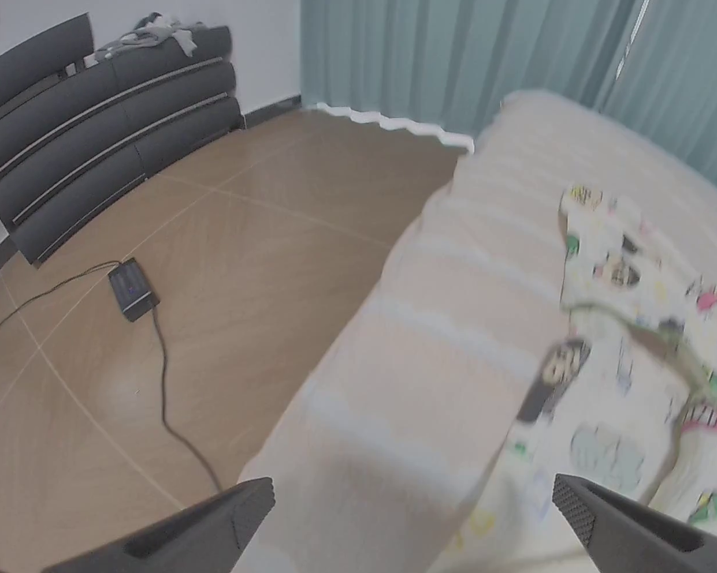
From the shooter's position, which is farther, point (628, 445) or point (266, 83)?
point (266, 83)

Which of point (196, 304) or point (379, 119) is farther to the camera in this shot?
point (379, 119)

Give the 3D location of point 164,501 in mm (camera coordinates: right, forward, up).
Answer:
(-371, 412, -364)

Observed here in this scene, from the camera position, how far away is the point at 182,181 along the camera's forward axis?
3.789 feet

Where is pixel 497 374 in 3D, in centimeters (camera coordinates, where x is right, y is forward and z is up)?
(7.6, 14.8, -4.8)

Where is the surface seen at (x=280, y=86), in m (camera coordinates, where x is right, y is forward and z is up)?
(-0.471, 1.579, 1.141)

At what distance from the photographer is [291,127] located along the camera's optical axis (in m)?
1.540

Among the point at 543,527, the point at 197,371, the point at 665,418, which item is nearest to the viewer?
the point at 543,527

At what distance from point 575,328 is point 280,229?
2.857 feet

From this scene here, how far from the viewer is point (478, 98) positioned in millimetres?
1314

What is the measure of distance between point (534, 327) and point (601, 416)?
70mm

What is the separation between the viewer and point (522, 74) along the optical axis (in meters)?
1.121

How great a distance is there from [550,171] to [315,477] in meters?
0.435

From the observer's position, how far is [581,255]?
0.215 metres

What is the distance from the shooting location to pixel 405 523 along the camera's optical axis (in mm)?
99

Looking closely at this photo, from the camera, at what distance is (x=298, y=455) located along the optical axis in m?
0.129

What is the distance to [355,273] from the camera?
31.48 inches

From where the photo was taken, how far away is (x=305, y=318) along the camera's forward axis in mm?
694

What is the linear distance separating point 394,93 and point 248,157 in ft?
2.821

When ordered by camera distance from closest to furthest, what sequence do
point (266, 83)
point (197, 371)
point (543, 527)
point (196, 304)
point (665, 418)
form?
point (543, 527) < point (665, 418) < point (197, 371) < point (196, 304) < point (266, 83)

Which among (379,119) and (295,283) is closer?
(295,283)

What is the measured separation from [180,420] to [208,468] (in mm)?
118

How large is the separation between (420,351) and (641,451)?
0.143 meters
